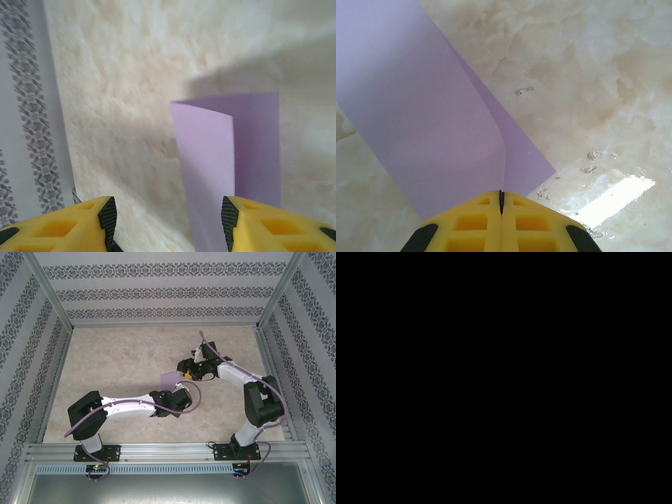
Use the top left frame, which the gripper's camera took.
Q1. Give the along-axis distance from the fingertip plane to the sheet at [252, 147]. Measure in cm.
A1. around 7.8 centimetres

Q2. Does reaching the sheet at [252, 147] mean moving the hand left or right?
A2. right

